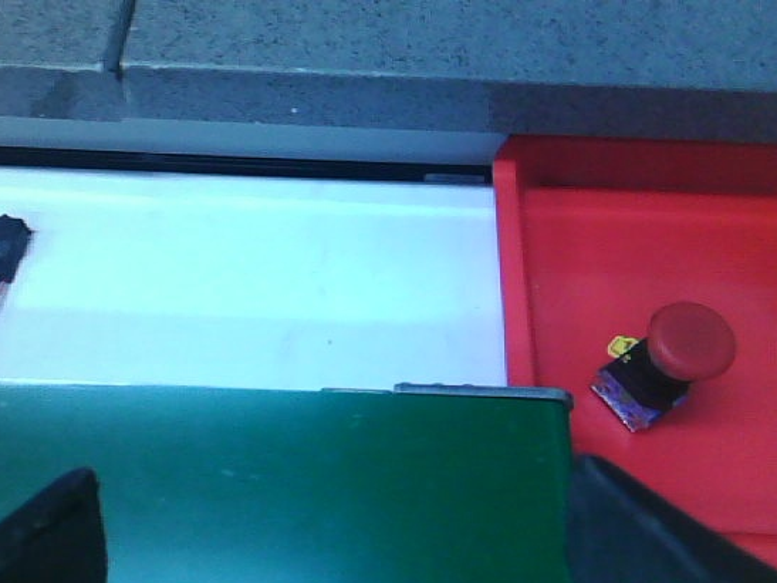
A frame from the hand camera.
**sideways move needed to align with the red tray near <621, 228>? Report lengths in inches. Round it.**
7 to the right

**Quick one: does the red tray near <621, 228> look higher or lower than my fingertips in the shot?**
higher

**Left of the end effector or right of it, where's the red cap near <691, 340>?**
right

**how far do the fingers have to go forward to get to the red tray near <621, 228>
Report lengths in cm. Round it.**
33

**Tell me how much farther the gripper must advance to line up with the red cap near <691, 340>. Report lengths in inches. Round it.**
7

